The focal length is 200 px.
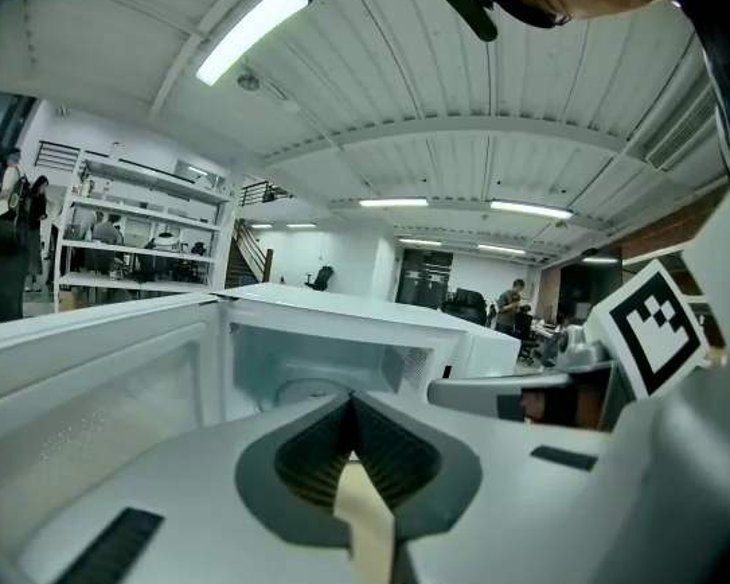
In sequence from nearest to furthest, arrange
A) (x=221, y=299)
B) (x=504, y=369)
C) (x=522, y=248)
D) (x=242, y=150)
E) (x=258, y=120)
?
(x=221, y=299) → (x=504, y=369) → (x=258, y=120) → (x=242, y=150) → (x=522, y=248)

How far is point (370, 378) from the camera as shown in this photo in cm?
50.3

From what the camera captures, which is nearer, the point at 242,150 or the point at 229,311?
the point at 229,311

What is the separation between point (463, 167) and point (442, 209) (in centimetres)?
120.4

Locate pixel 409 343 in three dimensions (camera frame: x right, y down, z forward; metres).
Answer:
(0.059, 0.069, 0.264)

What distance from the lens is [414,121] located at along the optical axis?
1829mm

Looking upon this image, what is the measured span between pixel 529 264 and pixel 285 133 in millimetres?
6006

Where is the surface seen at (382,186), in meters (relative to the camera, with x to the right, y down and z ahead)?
(0.357, -2.035, 3.653)

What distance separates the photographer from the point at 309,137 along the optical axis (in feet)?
7.773

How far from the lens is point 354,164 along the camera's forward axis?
2889 millimetres

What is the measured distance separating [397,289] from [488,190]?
10.568 ft

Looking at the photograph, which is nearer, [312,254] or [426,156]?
[426,156]

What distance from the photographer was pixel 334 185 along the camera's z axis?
380.6cm

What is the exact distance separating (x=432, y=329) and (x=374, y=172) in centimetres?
359.9

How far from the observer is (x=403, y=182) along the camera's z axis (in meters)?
3.373

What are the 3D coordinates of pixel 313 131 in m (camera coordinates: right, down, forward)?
(-0.644, -2.145, 2.221)

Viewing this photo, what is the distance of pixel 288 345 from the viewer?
492 millimetres

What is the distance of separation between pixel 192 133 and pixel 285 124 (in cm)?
135.9

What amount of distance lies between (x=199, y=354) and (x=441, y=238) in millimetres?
5398

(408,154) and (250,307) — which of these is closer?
(250,307)

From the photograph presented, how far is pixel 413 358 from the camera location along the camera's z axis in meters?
0.338

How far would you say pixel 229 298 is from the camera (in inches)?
8.28

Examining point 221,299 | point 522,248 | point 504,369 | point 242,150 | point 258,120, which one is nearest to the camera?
point 221,299
